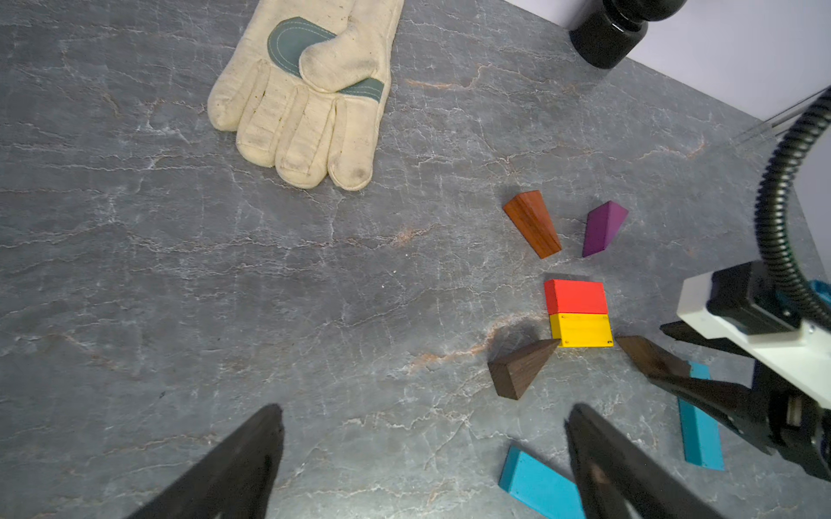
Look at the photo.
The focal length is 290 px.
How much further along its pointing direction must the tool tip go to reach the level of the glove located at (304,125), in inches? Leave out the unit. 8
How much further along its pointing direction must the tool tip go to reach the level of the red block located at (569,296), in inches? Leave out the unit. 7
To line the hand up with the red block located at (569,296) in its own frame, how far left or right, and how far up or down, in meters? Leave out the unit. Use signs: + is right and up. 0.14, -0.07
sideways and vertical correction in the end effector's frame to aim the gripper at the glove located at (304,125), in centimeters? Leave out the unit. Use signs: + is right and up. -10, 7
